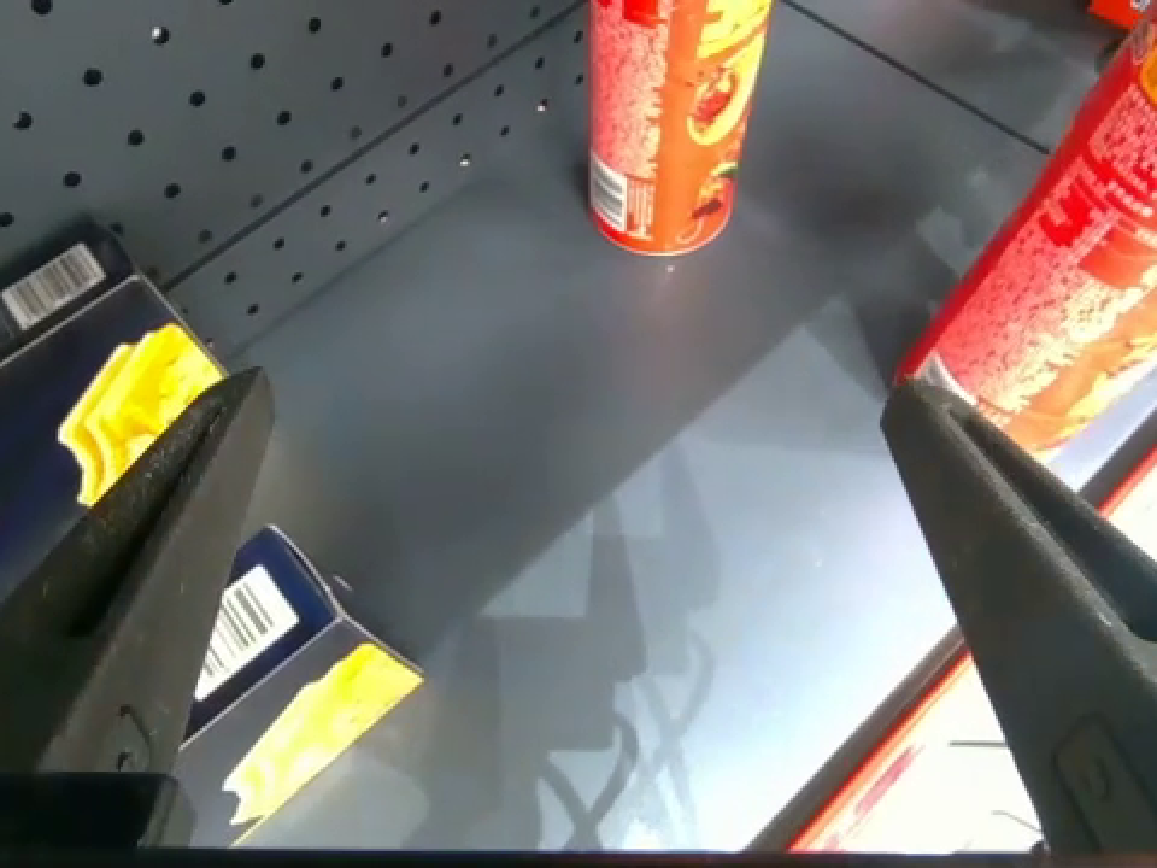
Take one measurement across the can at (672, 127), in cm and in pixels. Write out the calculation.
Physical size ≈ 6.0 cm
Endpoints: (591, 127), (746, 127)
Size in the image = 746 - 591 = 155 px
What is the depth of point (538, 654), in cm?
29.0
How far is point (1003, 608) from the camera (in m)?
0.09
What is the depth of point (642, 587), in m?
0.30
